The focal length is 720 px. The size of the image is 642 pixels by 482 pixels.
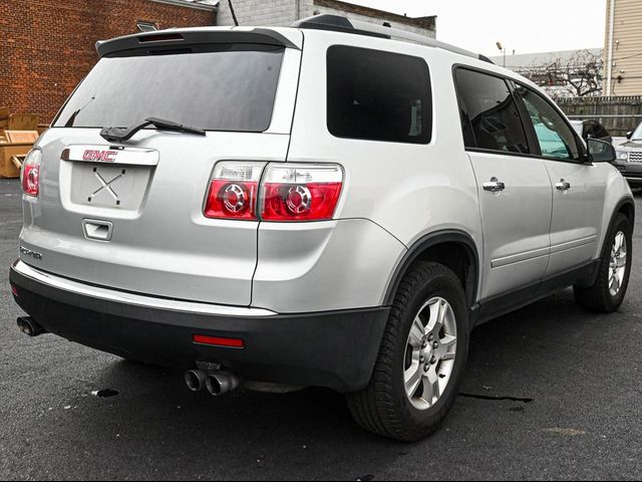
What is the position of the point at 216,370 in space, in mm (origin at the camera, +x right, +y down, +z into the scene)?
(-420, 517, 2895)

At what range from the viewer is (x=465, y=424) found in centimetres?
359

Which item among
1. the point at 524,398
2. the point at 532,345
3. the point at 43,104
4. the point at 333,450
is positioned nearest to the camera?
the point at 333,450

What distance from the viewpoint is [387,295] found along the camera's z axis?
3.02 m

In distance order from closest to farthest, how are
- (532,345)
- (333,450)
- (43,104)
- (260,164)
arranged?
(260,164)
(333,450)
(532,345)
(43,104)

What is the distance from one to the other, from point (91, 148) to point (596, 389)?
9.83 ft

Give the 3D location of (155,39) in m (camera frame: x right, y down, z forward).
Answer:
(-0.76, -0.92, 3.31)

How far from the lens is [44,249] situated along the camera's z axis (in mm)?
3307

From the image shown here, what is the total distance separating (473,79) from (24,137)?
17766 millimetres

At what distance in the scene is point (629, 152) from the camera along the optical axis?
15531 mm

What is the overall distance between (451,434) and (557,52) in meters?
54.2

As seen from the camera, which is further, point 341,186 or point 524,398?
point 524,398

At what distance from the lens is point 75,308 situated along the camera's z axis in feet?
10.1

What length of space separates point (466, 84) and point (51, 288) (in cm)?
234

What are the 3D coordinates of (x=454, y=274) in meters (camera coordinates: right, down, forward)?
(0.65, 0.16, 3.52)

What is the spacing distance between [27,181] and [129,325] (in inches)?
42.4

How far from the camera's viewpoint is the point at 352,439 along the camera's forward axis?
340 cm

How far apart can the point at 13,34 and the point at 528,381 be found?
867 inches

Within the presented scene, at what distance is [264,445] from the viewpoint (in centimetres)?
333

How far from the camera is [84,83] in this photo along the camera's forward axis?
12.1 feet

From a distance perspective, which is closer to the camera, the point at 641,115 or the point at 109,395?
the point at 109,395

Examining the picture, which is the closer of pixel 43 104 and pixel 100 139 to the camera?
pixel 100 139

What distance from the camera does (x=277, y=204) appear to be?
8.97 ft
